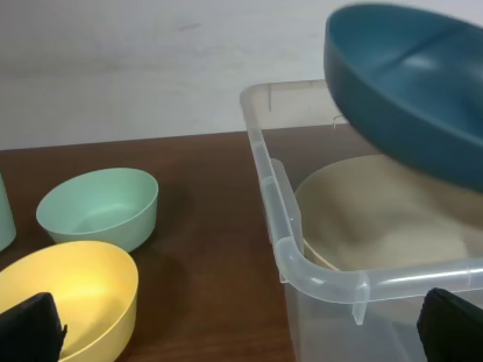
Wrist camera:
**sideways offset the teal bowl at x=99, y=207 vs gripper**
Left 16.3 centimeters.

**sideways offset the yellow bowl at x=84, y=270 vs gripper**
Left 13.5 centimeters.

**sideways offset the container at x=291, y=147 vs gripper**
Right 5.0 centimeters.

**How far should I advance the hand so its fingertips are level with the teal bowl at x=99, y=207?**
Roughly 29.5 centimeters.

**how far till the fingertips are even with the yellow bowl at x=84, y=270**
Roughly 17.9 centimeters.

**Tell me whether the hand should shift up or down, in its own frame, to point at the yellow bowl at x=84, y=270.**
Down.

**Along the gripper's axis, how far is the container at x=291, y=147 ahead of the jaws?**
Roughly 30.8 centimeters.

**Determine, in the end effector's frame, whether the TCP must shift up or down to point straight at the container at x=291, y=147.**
Down.

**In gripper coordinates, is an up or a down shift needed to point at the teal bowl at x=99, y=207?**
Down.

